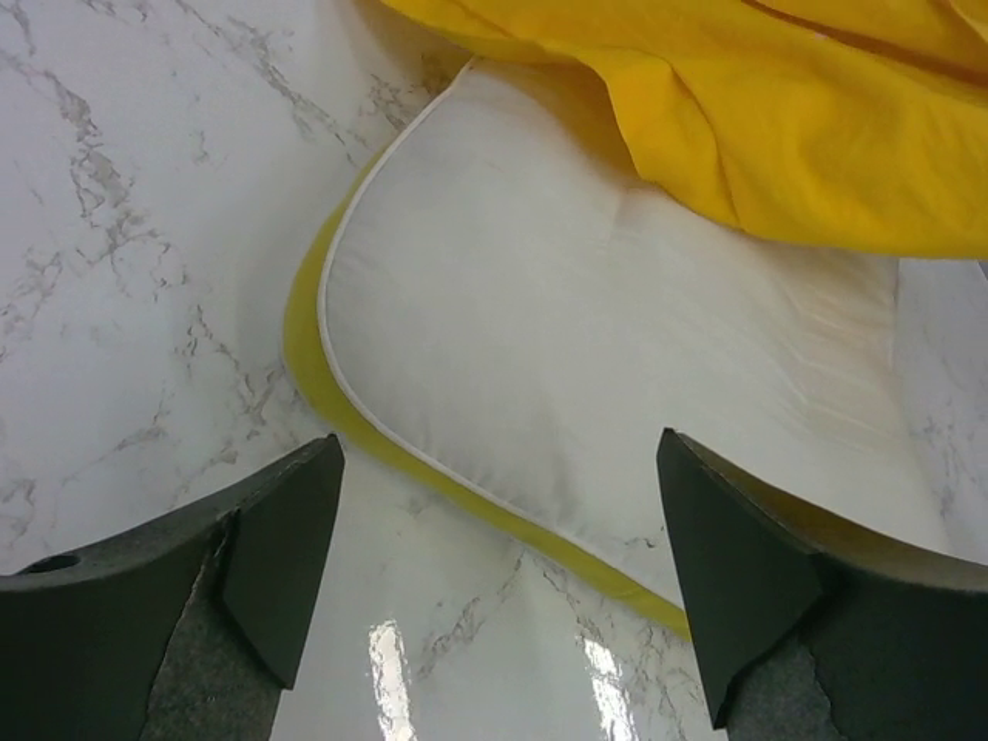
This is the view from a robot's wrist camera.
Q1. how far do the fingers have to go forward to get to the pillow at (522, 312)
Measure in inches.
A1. 3.3

